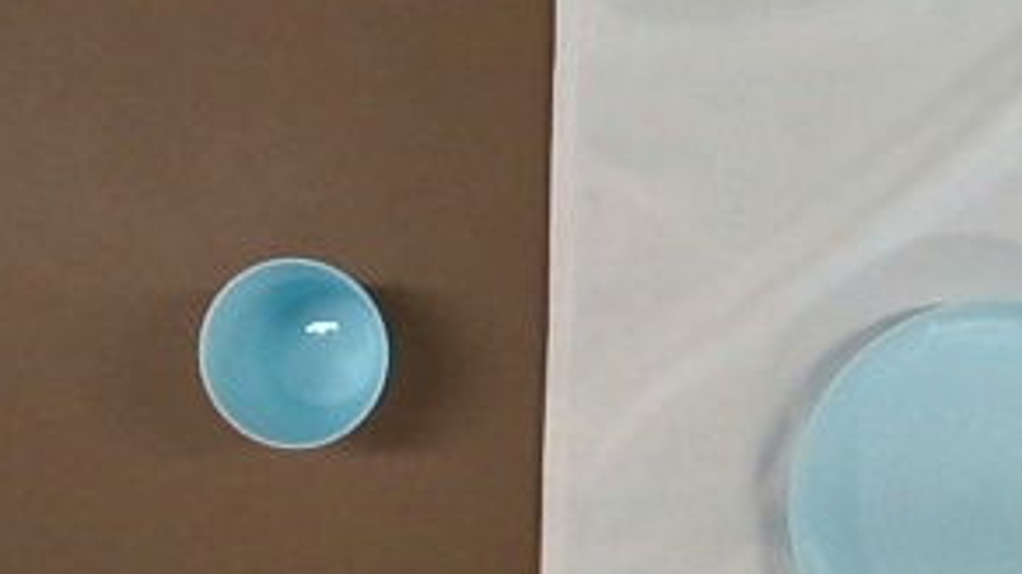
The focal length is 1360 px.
<question>If only a small patch of counter is free, is the plate seen at (988, 502) the worse one to put there rather than the cup seen at (292, 351)?</question>
<answer>Yes.</answer>
<question>If a short strip of tape had to go all the way around its width, which is it less likely to reach around, the cup seen at (292, 351) or the plate seen at (988, 502)?</question>
<answer>The plate.</answer>
